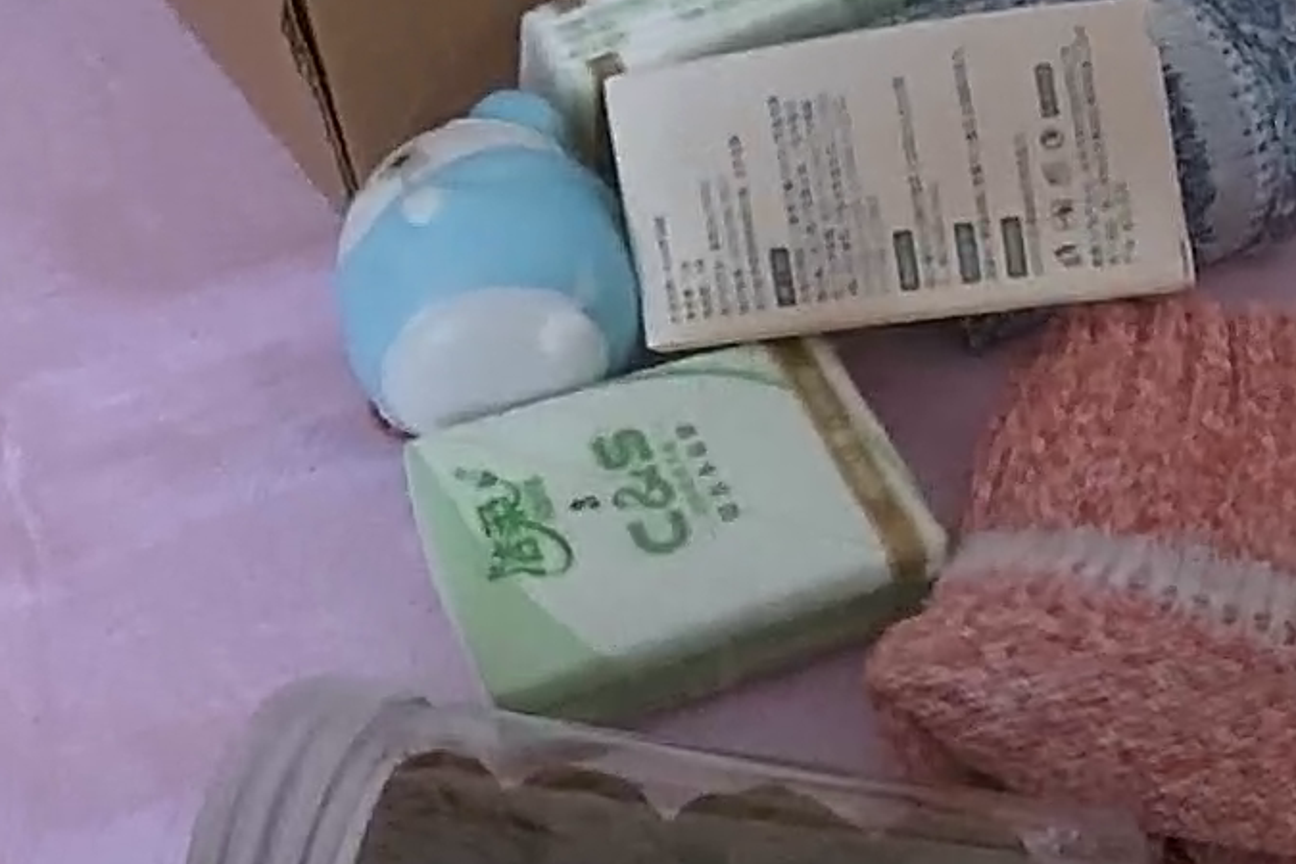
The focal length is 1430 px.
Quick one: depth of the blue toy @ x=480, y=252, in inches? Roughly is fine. It's 7 inches away.
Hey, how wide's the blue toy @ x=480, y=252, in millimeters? I'd put it at 41 millimeters.
